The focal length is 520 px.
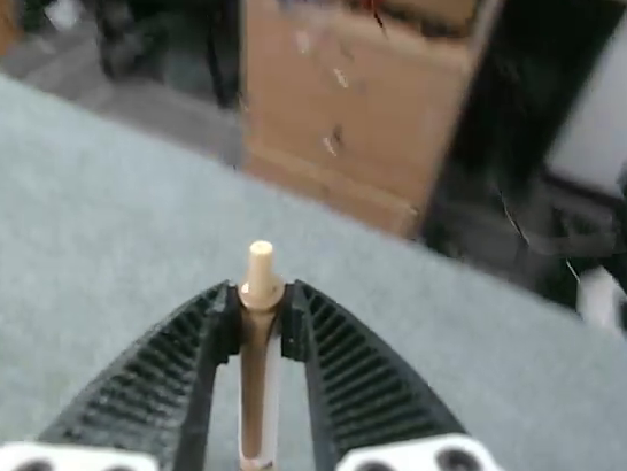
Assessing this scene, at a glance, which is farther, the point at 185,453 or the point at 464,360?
the point at 464,360

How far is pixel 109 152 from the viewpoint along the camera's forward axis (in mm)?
575

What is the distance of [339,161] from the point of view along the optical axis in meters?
1.396

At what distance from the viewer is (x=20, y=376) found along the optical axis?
400 mm

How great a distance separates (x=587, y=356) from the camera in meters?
0.457

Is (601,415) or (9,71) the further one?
(9,71)

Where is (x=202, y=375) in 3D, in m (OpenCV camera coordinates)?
(-0.021, 0.027, 0.101)

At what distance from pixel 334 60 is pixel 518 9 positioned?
465 mm

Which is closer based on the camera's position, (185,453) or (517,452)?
(185,453)

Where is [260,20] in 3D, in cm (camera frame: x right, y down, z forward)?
(-12.7, -51.2, 121.8)

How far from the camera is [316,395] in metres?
0.100

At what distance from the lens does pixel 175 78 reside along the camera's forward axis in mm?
2046

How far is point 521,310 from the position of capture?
1.582 ft

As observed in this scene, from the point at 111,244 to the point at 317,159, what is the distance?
976mm

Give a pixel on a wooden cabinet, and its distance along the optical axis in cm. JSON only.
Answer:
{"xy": [369, 83], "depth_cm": 120.6}

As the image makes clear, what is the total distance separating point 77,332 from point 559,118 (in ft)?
4.490

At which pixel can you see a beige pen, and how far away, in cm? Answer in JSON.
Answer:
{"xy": [260, 278], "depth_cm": 12.9}

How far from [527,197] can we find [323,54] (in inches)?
35.25

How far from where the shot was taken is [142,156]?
0.575m
